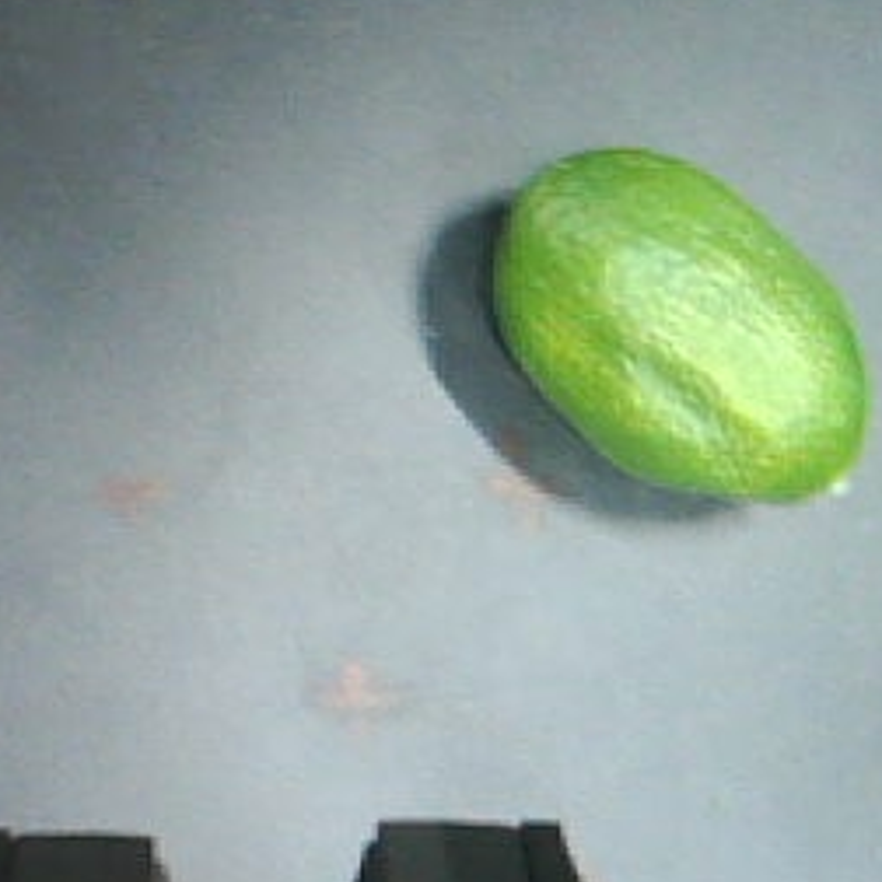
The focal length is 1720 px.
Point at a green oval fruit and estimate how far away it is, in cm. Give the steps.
Location: (673, 323)
Edge pixels: (530, 183), (832, 485)
Apparent span = √((832 − 530)² + (485 − 183)²) = 427 px
Real span ≈ 8.1 cm
Distance = focal length × real span / apparent span = 1720 × 8.1 / 427 = 32.6 cm
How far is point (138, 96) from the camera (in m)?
0.35
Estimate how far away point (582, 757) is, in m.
0.35
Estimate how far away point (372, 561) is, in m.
0.34
